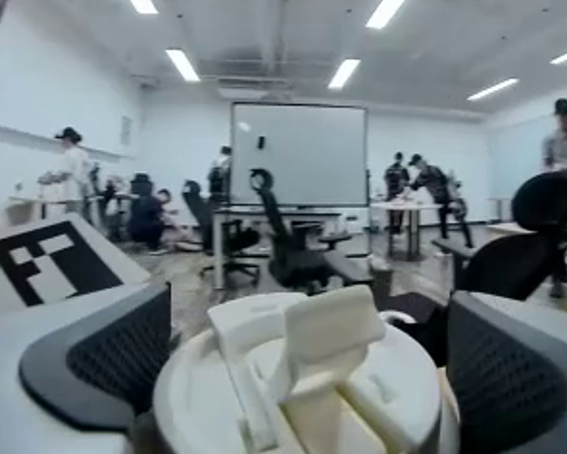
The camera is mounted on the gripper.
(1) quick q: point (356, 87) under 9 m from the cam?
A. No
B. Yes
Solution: B
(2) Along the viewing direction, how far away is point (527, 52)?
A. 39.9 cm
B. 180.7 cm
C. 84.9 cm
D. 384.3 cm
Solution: D
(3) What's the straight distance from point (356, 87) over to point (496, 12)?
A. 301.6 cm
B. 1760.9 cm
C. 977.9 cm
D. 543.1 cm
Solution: A
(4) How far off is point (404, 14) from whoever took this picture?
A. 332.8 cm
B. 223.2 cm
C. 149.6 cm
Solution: A
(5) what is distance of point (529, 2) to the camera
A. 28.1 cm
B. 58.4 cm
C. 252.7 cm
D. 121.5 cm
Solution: C
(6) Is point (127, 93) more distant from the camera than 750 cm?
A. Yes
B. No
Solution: B
